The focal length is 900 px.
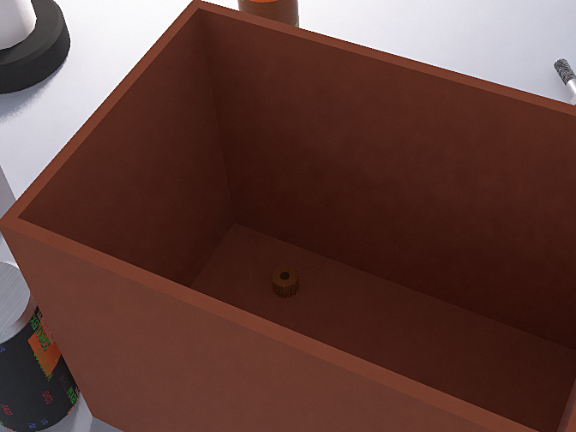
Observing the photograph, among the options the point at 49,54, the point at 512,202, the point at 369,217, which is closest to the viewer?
the point at 512,202

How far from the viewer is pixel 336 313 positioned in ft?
2.211

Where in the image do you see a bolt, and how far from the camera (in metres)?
(574, 86), 0.793 metres

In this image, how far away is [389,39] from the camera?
0.868 m

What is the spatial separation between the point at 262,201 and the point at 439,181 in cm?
16.2

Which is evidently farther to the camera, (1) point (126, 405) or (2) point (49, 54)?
(2) point (49, 54)

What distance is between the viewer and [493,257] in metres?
0.610

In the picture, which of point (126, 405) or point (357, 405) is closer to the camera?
point (357, 405)

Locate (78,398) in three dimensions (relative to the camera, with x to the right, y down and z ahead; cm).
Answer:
(-14.9, 13.0, 64.0)

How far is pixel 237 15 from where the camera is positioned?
1.830ft

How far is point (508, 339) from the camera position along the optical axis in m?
0.652

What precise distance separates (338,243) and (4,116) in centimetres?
35.4

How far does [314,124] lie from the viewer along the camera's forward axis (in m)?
0.595

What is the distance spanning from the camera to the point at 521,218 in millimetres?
568

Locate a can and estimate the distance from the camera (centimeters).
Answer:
(5,346), 54.3 centimeters

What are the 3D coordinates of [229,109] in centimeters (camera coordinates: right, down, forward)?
(-4.1, -7.4, 62.6)

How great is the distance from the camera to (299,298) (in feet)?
2.244

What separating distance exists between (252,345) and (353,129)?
202 millimetres

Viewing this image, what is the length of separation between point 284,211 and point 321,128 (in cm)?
11.0
